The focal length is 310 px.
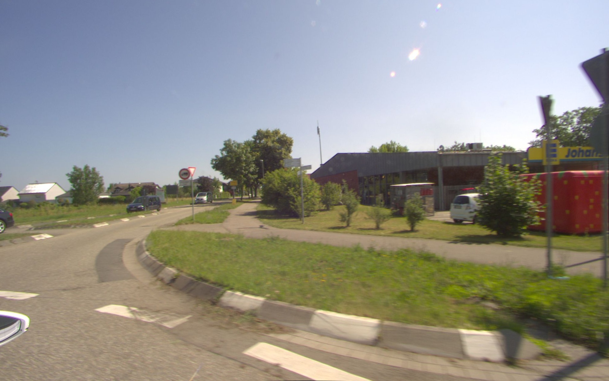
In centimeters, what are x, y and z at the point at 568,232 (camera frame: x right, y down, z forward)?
(940, 123, 1111)

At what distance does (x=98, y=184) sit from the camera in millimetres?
43919

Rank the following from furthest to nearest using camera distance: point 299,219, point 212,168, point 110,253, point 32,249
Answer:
point 212,168 > point 299,219 > point 32,249 > point 110,253

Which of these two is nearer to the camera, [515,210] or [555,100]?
[555,100]

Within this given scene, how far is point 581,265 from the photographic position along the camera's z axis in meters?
6.28

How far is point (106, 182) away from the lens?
144 feet

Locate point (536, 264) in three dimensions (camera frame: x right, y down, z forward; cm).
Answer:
(473, 133, 637)

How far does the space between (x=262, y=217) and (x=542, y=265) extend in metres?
15.4

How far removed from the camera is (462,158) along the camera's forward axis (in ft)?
84.8

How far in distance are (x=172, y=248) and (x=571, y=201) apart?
13.2m

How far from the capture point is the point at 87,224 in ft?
52.1

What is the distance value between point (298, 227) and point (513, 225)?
321 inches

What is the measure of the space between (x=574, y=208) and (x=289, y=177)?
1438 cm

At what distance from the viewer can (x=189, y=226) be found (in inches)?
598

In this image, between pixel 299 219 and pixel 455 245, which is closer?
pixel 455 245

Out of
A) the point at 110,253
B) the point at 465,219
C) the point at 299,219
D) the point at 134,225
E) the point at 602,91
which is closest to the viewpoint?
the point at 602,91

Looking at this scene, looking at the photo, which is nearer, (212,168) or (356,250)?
(356,250)

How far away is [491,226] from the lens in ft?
33.9

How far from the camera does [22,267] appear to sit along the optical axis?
6633 millimetres

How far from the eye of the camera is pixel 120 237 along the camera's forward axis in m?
11.5

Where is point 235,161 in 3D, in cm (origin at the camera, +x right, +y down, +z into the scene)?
(-946, -455, 4218)

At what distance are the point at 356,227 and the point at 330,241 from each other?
13.9 ft

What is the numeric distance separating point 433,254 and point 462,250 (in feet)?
5.99
